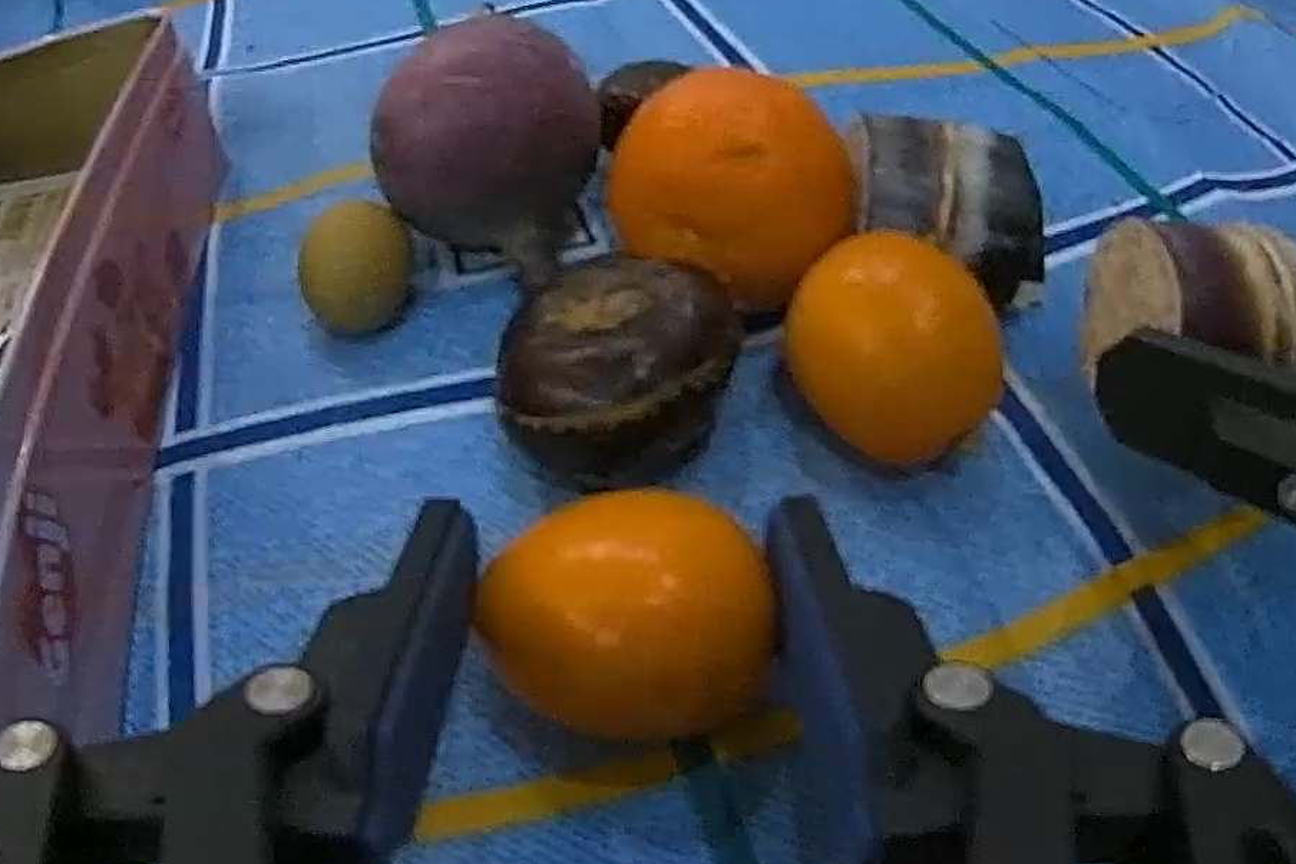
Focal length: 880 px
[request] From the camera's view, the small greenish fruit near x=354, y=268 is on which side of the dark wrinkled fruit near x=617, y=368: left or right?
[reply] left
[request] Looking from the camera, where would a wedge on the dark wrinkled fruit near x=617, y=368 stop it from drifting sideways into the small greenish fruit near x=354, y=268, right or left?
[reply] left
